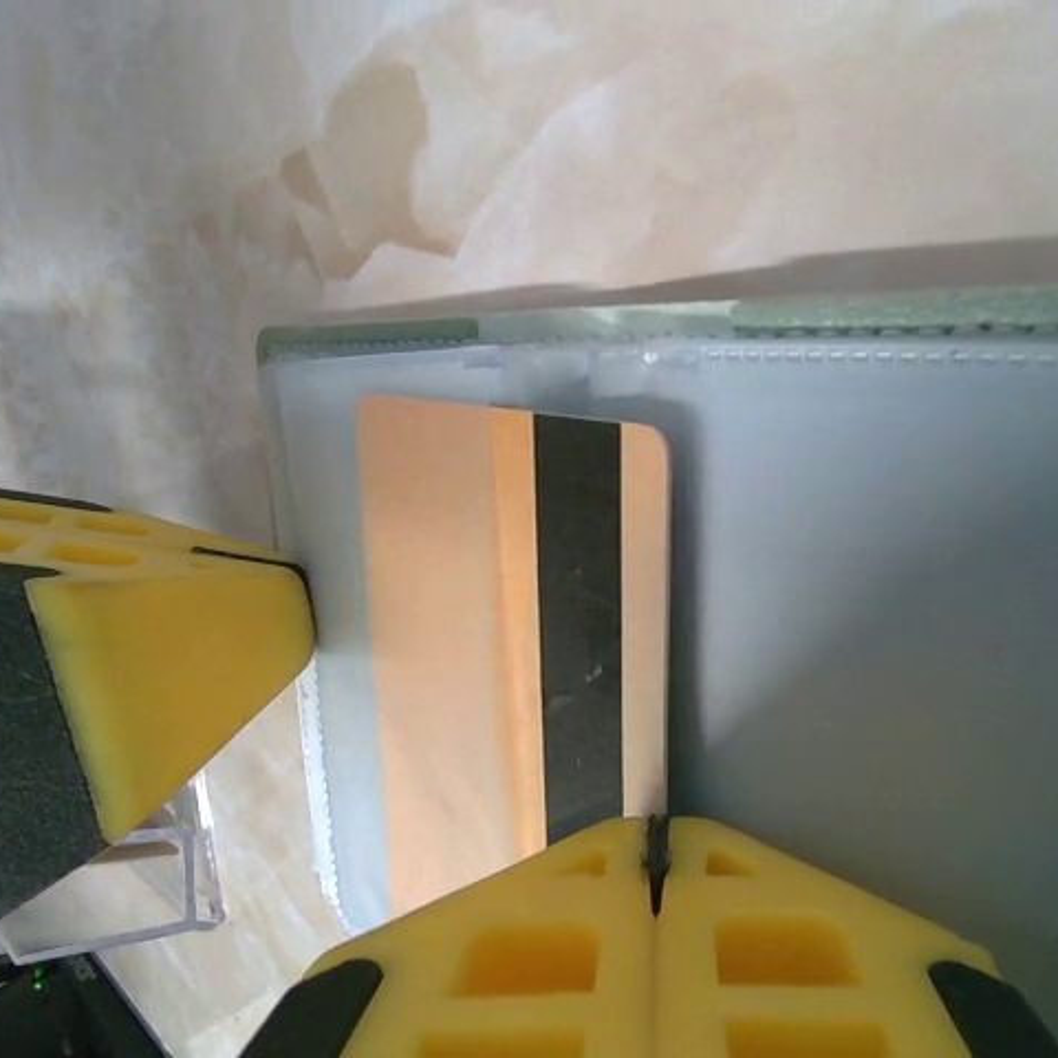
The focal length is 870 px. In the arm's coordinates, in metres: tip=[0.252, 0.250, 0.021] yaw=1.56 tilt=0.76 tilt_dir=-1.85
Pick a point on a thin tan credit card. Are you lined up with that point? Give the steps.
Thin tan credit card: pixel (514, 523)
Where the gripper would land if lowered straight down: (693, 843)
Offset right in the picture ≈ -0.021 m
Offset up in the picture ≈ 0.035 m
Picture right, in the arm's axes = (cos(yaw), sin(yaw)) = (cos(1.56), sin(1.56)) = (0.011, 1.000)
Picture up, in the arm's axes = (-sin(yaw), cos(yaw)) = (-1.000, 0.011)
Move = offset right · picture right + offset up · picture up = -0.021 · (0.011, 1.000) + 0.035 · (-1.000, 0.011) = (-0.035, -0.021) m
Target = tip + move = (0.252, 0.250) + (-0.035, -0.021) = (0.217, 0.229) m
Distance to move = √((-0.035)² + (-0.021)²) = 0.041 m
Lined up (within 0.02 m)? 0.041 ≥ 0.02, so no
